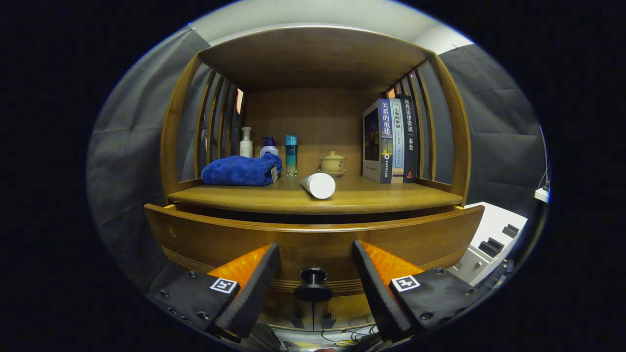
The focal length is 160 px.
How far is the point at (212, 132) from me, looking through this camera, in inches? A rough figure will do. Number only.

15

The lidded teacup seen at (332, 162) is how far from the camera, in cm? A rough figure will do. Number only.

50

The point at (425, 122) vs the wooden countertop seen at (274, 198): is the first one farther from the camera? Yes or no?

yes

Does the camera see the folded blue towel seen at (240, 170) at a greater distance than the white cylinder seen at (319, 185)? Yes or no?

yes

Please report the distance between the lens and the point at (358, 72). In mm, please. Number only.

404

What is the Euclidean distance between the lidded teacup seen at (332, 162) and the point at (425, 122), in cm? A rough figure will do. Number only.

32

